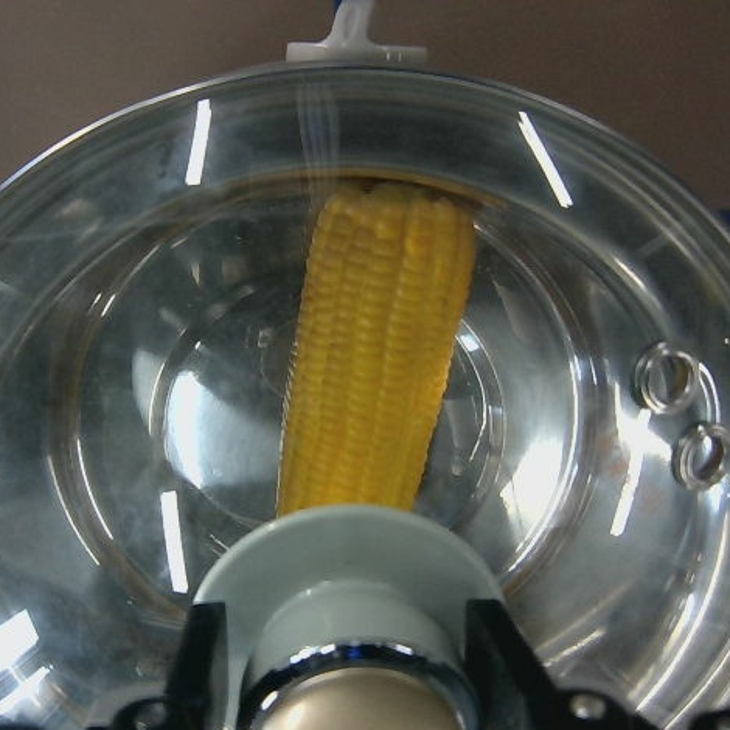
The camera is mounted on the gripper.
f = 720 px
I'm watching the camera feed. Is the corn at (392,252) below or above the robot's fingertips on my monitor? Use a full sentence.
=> In the camera image, the corn at (392,252) is above the robot's fingertips.
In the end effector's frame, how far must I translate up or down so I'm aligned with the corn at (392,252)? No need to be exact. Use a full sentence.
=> The up/down offset of the corn at (392,252) from the tool axis, in the end effector's frame, is 88 millimeters up.
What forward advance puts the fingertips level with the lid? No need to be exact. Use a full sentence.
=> Ignoring sideways offset, the lid is ahead of the fingertips along the gripper's pointing direction by 80 millimeters.
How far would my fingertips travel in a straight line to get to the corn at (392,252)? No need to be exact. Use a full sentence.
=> Measured at the fingertips, my distance to the corn is 103 millimeters.
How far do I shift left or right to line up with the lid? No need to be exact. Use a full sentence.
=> In the left-right direction, the lid is displaced from the claw by 86 millimeters to the left.
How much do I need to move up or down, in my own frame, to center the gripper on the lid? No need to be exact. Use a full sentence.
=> Looking through the wrist camera, the vertical separation between the gripper's forward line and the lid is 31 millimeters up.
